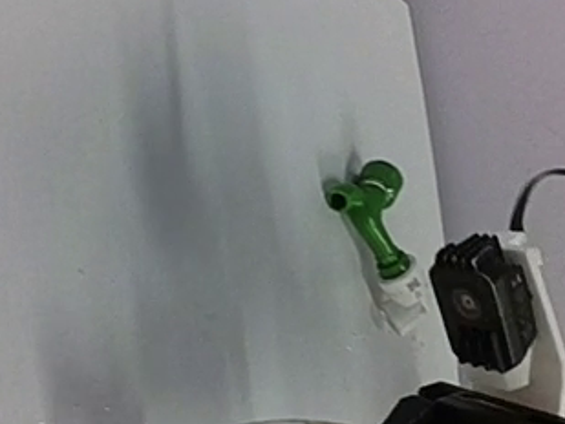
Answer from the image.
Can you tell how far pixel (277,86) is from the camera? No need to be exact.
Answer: About 0.44 m
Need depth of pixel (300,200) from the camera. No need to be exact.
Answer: About 0.45 m
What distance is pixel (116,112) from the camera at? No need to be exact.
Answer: About 0.30 m
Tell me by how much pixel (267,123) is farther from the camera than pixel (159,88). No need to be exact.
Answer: About 0.10 m
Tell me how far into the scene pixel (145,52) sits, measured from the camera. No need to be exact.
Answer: About 0.32 m
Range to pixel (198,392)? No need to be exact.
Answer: About 0.32 m
